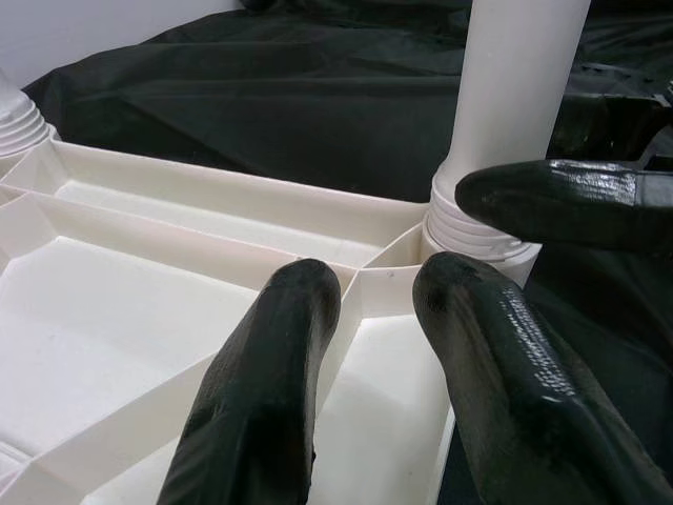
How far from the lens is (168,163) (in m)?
0.268

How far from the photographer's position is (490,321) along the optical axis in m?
0.067

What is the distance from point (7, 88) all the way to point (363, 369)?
29.3 cm

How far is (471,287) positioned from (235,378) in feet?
0.138

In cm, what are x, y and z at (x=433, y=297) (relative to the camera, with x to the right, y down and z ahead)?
(1.9, 0.9, 8.8)

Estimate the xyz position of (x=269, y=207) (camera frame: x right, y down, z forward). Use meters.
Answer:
(-0.043, -0.026, 0.254)

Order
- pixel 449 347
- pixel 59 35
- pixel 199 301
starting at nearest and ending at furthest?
pixel 449 347
pixel 199 301
pixel 59 35

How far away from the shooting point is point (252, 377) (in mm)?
60

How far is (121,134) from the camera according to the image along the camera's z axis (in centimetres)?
41.1

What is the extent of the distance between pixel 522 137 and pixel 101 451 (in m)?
0.186

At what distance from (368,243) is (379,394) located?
0.091 meters

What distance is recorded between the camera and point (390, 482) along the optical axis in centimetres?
15.0

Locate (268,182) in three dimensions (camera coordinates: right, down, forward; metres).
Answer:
(-0.042, -0.039, 0.244)

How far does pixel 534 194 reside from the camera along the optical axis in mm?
137

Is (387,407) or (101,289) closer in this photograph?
(387,407)

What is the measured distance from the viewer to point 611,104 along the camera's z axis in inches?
7.48

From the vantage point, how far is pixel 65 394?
0.625 ft

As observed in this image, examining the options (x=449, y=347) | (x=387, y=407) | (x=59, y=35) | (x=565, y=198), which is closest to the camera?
(x=449, y=347)

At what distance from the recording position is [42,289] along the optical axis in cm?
24.2

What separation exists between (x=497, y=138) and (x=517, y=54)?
0.029 meters

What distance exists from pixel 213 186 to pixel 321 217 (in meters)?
0.073

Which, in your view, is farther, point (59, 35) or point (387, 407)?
point (59, 35)

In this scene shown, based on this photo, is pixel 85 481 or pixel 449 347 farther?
pixel 85 481
